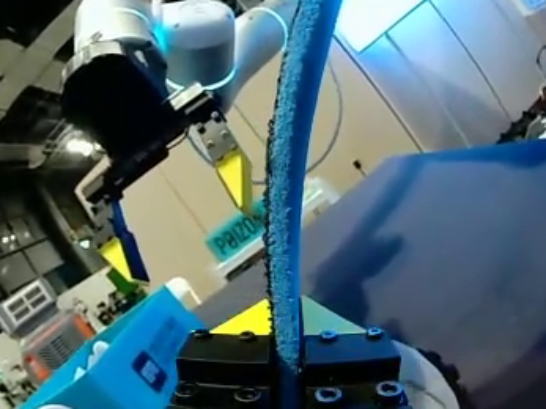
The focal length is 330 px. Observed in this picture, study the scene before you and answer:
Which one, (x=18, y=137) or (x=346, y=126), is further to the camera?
(x=18, y=137)

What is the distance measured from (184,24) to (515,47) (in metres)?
2.737

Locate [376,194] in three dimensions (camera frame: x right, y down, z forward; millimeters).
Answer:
(241, -21, 748)

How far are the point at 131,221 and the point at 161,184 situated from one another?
39.8 centimetres

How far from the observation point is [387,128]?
2.016 metres

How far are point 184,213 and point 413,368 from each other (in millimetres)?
2327

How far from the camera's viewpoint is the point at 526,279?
0.679 ft

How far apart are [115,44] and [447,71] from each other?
2.378 metres

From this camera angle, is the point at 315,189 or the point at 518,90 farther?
the point at 518,90

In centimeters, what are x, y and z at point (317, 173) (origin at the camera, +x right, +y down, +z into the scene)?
(28.1, -19.4, 210.4)

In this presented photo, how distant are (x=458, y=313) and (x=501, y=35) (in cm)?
268.6

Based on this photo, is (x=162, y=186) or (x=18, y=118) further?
(x=18, y=118)

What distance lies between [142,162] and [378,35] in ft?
5.943

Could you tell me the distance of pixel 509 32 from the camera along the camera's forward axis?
1.871 meters

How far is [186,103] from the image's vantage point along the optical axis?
0.228 meters

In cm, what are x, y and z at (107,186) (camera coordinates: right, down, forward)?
(-13.1, -1.2, 24.1)

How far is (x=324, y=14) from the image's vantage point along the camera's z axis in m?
0.057

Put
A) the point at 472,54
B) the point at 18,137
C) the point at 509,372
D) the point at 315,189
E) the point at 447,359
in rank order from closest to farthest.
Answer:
1. the point at 509,372
2. the point at 447,359
3. the point at 315,189
4. the point at 472,54
5. the point at 18,137

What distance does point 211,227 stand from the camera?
233.8 cm

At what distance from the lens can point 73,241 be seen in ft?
22.616

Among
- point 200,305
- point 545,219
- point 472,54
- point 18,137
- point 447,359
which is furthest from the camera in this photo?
point 18,137

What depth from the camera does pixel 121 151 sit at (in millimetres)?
245

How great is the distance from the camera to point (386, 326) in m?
0.306
